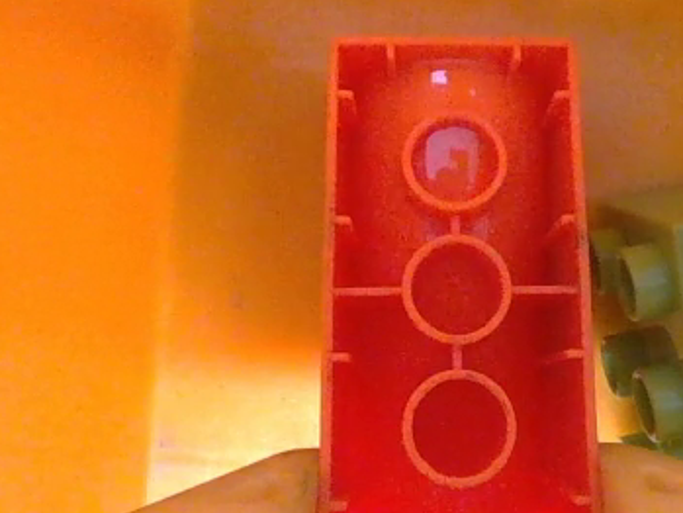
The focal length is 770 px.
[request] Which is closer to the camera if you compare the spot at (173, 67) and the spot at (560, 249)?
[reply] the spot at (560, 249)
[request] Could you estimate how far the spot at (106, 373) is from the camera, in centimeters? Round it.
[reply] 11 cm
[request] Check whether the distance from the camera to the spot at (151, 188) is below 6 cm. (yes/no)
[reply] no
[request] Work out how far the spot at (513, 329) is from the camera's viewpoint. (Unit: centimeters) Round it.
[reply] 9 cm
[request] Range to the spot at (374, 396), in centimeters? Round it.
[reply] 9 cm
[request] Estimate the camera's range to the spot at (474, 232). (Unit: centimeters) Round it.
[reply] 9 cm
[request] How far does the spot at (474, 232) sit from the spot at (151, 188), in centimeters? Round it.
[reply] 5 cm
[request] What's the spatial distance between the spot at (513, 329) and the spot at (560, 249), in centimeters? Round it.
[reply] 1 cm
